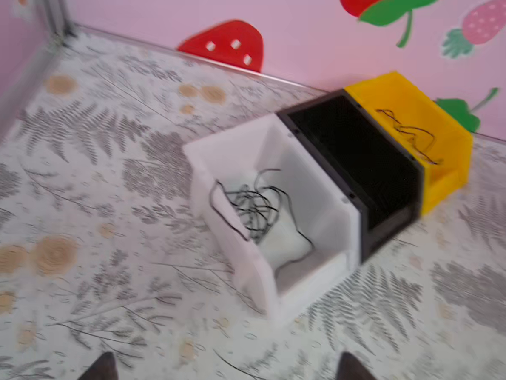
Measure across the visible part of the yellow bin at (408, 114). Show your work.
Real size: about 18.2 cm
Edges: (385, 74), (455, 189)
Size in the image = sqrt((455 - 385)^2 + (189 - 74)^2) = 135 px
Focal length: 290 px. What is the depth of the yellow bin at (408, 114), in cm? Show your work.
Depth = focal length * real size / size in the image = 290 * 18.2 / 135 = 39.1 cm
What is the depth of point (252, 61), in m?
0.51
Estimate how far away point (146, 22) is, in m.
0.48
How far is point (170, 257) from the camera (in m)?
0.30
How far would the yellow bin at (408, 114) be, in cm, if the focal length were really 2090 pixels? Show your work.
Depth = focal length * real size / size in the image = 2090 * 18.2 / 135 = 281.8 cm
